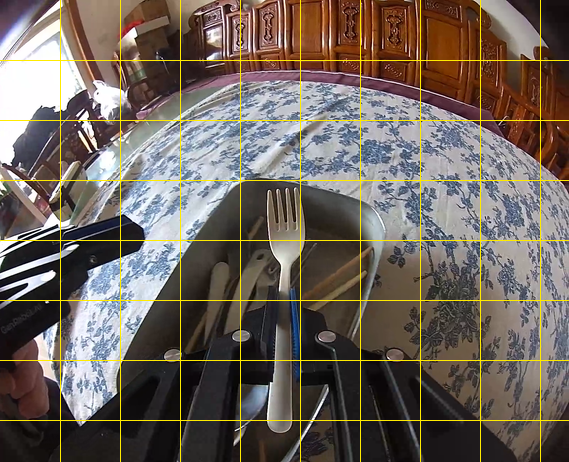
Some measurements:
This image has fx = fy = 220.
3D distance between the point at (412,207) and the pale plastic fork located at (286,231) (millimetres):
149
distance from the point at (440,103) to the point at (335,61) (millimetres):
577
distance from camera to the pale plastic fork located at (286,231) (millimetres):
146
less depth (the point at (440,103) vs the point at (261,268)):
point at (261,268)
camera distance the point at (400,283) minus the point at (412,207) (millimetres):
-40
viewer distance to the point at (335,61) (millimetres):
829
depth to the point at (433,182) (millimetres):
216
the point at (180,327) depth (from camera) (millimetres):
152
